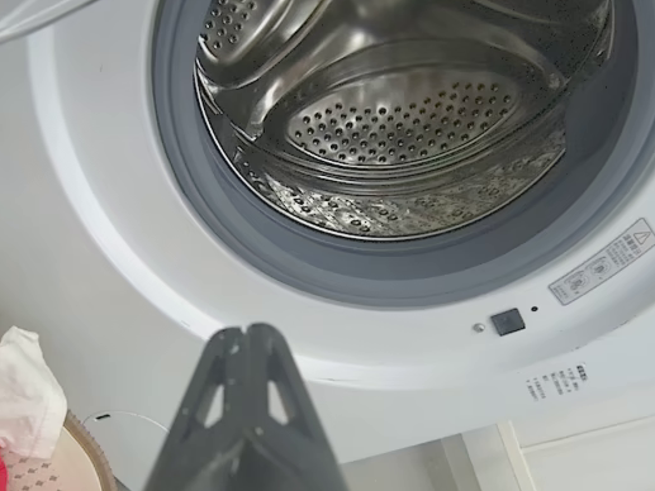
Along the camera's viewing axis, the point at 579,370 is 52 centimeters out.
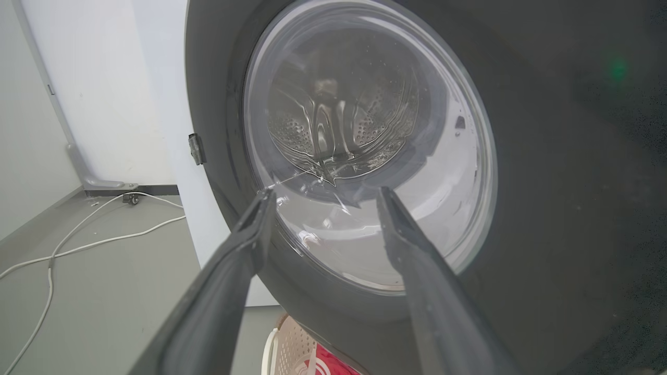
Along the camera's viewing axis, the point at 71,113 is 91 centimeters out.
